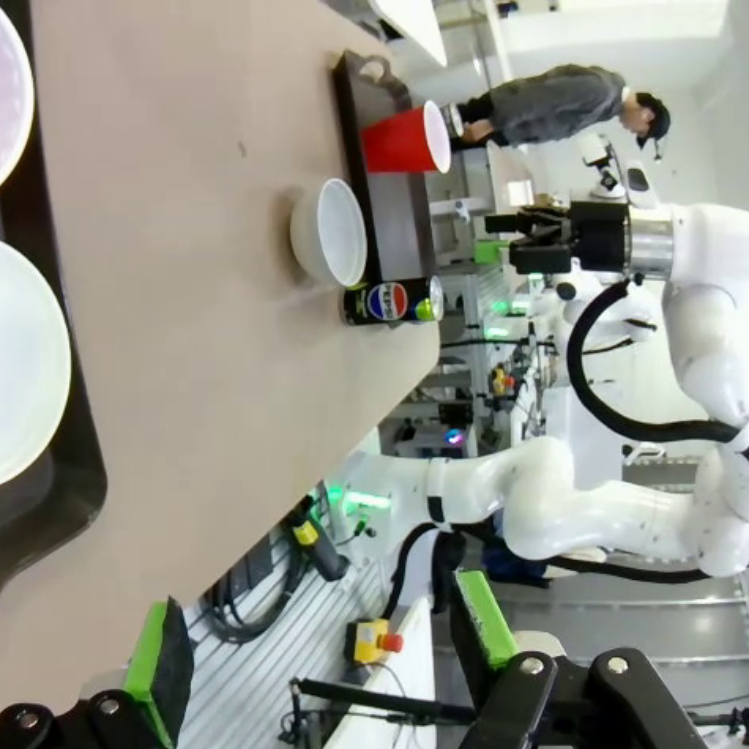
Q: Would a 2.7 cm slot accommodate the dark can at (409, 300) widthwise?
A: no
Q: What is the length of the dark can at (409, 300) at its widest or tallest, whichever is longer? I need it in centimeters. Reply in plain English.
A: I make the dark can at (409, 300) about 12.2 cm.
